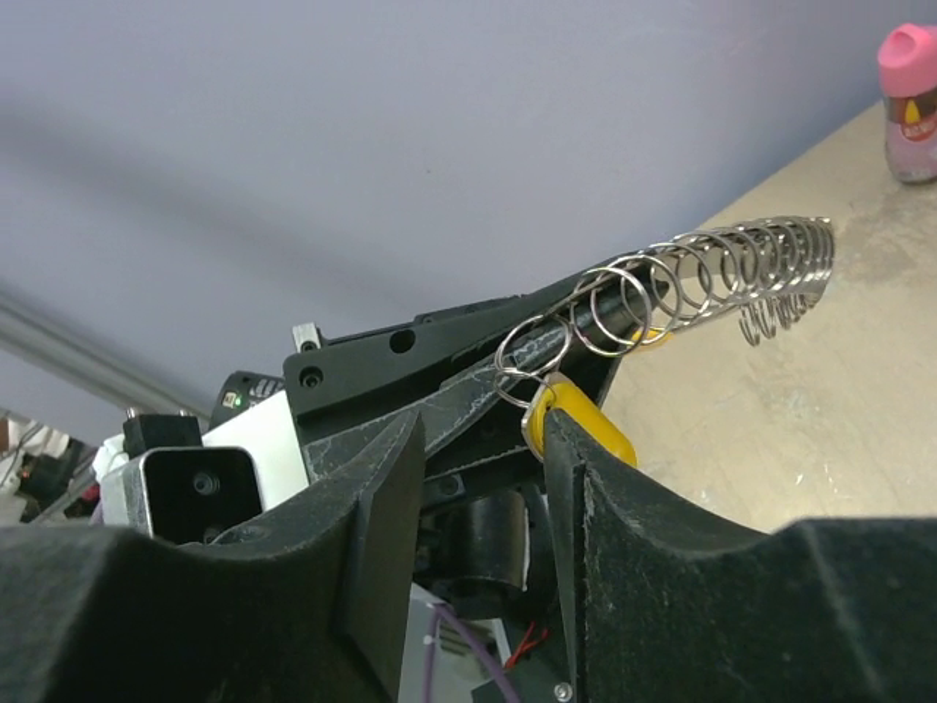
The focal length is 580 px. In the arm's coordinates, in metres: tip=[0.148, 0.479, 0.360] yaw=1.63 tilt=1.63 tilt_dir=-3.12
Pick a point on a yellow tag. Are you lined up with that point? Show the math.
Yellow tag: at (558, 394)
Going straight down, the gripper lands at: (783, 691)
Offset right in the picture ~ 0.014 m (measured in the arm's xy plane; from this camera angle, the point appears left of the landing spot)
Offset up in the picture ~ 0.018 m
Picture right, in the arm's axes = (cos(yaw), sin(yaw)) = (cos(1.63), sin(1.63)) = (-0.059, 0.998)
Picture up, in the arm's axes = (-sin(yaw), cos(yaw)) = (-0.998, -0.059)
Move = offset right * picture right + offset up * picture up = 0.014 * (-0.059, 0.998) + 0.018 * (-0.998, -0.059) = (-0.019, 0.013) m
Target = tip + move = (0.148, 0.479) + (-0.019, 0.013) = (0.129, 0.492) m
Distance to move = sqrt((-0.019)**2 + 0.013**2) = 0.023 m
Lined up (within 0.02 m)? 0.023 >= 0.02, so no
